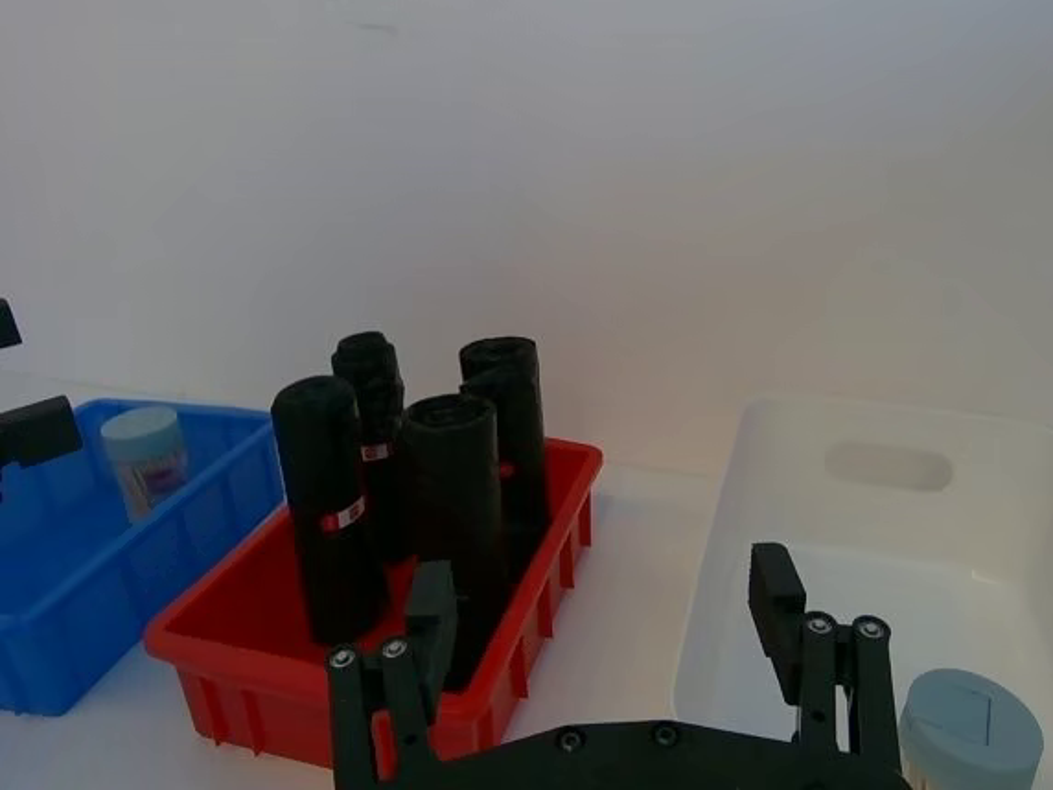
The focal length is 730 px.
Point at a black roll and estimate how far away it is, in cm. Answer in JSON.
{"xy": [317, 429], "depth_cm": 37.6}
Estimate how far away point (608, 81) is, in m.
0.510
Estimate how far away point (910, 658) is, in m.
0.412
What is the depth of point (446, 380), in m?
0.643
